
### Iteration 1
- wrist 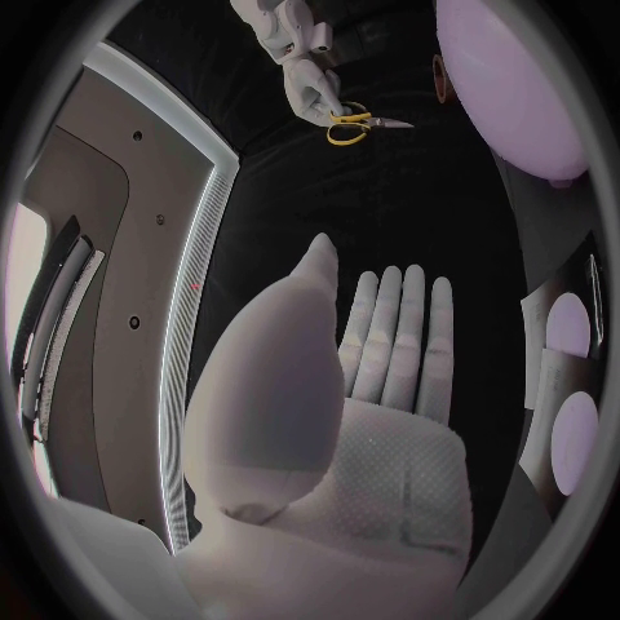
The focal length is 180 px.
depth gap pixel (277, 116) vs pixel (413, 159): 480 mm.
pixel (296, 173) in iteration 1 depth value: 941 mm.

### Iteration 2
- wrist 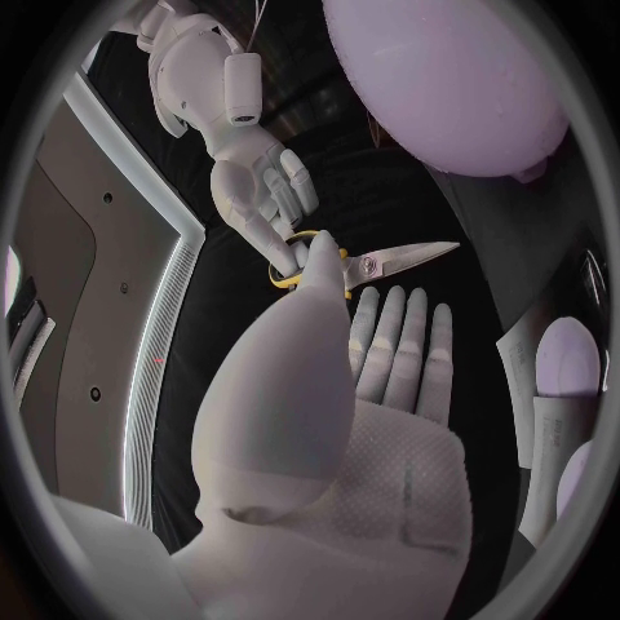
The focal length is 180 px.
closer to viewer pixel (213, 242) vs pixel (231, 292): Pixel (231, 292).
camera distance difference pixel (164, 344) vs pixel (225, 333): 189 mm.

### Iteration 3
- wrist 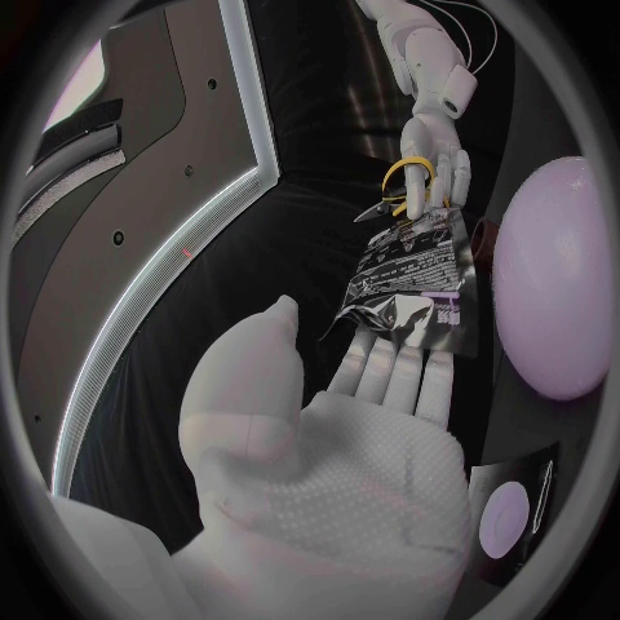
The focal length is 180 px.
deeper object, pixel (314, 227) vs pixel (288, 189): Pixel (288, 189).
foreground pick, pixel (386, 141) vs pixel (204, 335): Pixel (204, 335).

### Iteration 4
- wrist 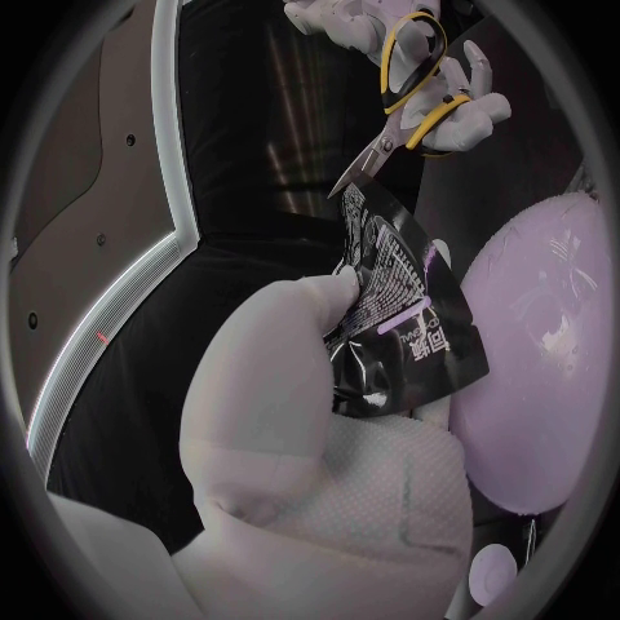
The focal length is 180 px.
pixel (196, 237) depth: 1349 mm.
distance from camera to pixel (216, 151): 979 mm.
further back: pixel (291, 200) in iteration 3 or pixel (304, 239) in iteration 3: Pixel (291, 200) in iteration 3.
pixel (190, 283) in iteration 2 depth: 1277 mm.

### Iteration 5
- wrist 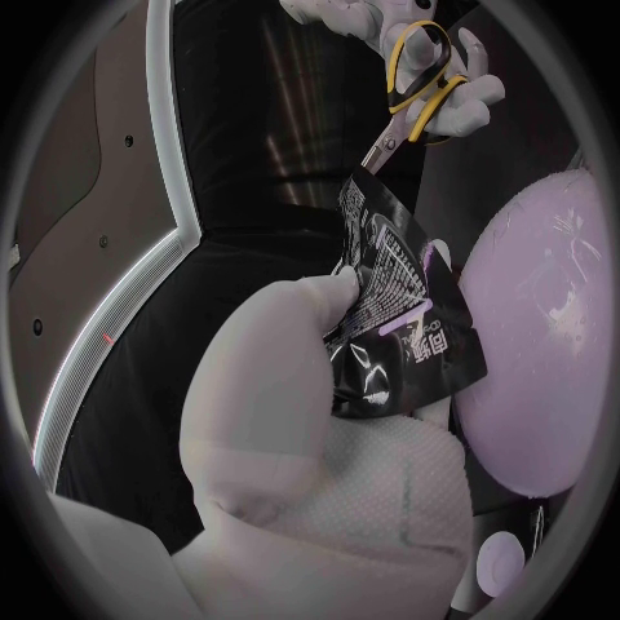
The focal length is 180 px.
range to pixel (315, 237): 1271 mm.
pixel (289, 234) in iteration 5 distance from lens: 1309 mm.
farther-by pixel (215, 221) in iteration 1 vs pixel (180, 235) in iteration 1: 218 mm.

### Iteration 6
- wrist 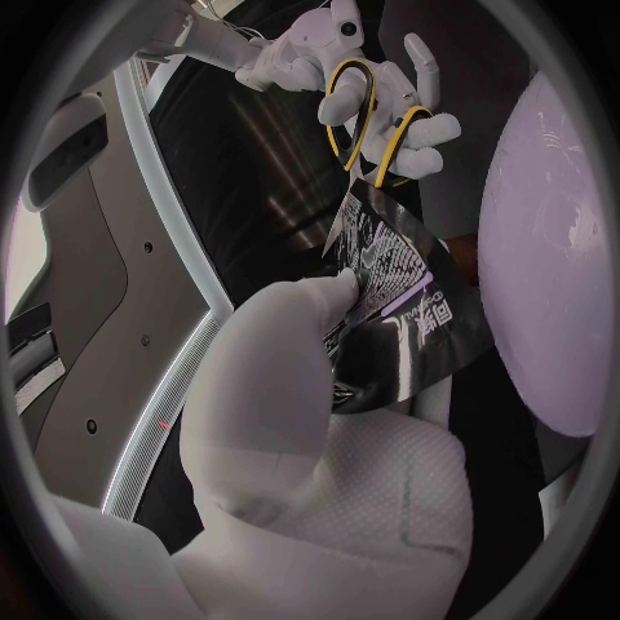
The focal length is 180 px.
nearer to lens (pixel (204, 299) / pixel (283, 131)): Pixel (283, 131).
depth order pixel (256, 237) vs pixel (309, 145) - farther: Pixel (256, 237).
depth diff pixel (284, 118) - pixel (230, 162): -142 mm.
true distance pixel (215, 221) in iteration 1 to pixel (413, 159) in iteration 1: 1428 mm.
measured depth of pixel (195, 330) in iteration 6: 1252 mm.
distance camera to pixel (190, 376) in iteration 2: 842 mm.
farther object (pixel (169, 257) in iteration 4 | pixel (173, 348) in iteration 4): Pixel (169, 257) in iteration 4.
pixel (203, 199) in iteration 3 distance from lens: 1067 mm.
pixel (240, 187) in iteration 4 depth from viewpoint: 1139 mm.
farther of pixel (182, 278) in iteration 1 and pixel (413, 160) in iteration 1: Pixel (182, 278) in iteration 1.
